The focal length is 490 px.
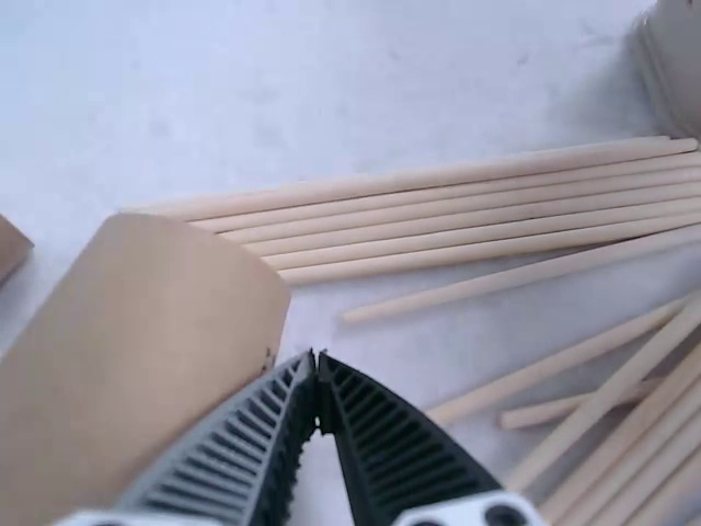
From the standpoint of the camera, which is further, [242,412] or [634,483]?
[634,483]

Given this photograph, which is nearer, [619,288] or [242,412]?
[242,412]

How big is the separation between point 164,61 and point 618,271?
19.9 centimetres

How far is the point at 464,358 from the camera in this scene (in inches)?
6.41

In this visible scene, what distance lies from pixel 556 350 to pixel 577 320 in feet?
0.042

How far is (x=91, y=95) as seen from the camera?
212 mm

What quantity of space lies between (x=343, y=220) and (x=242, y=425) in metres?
0.098

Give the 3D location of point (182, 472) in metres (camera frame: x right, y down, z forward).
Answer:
(-0.028, 0.035, 0.084)

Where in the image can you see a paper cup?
[133, 341]

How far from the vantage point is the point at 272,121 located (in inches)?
7.80

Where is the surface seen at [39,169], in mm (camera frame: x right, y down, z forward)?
(-125, -38, 200)

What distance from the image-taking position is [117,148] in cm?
20.0

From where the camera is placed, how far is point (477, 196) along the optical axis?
7.11 inches

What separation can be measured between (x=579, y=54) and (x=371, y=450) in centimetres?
18.0

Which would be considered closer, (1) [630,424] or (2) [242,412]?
(2) [242,412]

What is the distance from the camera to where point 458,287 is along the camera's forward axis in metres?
0.171

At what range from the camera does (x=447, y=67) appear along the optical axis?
20.1 centimetres

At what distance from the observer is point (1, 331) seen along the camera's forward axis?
17.8 centimetres
